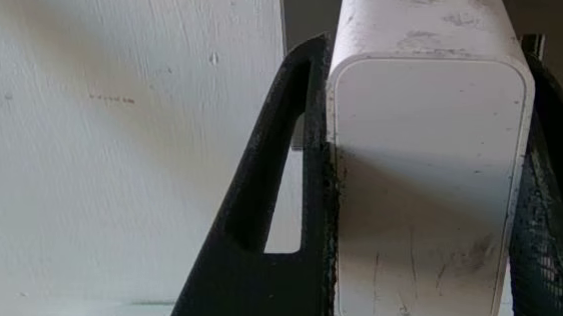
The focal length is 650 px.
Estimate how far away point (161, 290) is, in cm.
20.5
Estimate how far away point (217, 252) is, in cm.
7.8
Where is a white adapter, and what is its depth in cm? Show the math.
Position in the image: (429, 101)
Opposite edges: (330, 140), (525, 145)
Apparent span = √((525 − 330)² + (145 − 140)²) = 195 px
Real span ≈ 2.9 cm
Distance from the camera = focal length × real span / apparent span = 650 × 2.9 / 195 = 9.7 cm
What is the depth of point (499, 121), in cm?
9.4
